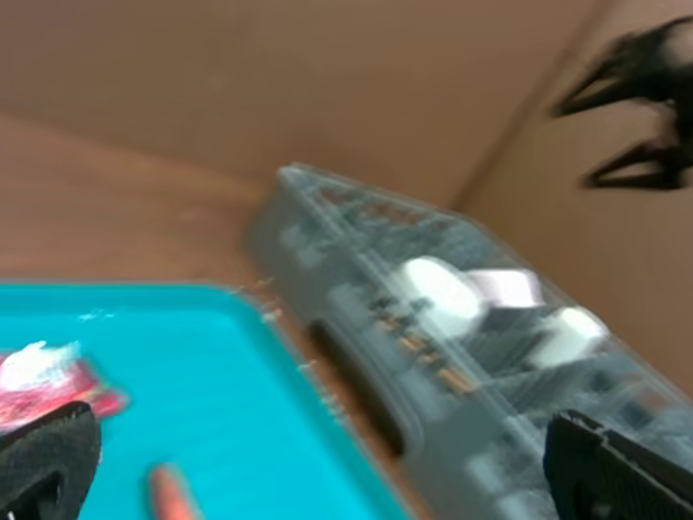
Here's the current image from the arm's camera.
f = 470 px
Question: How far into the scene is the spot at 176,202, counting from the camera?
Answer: Around 54.8 centimeters

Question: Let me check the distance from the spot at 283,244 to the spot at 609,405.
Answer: Around 51.5 centimeters

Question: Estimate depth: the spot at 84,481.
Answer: Around 8.8 centimeters

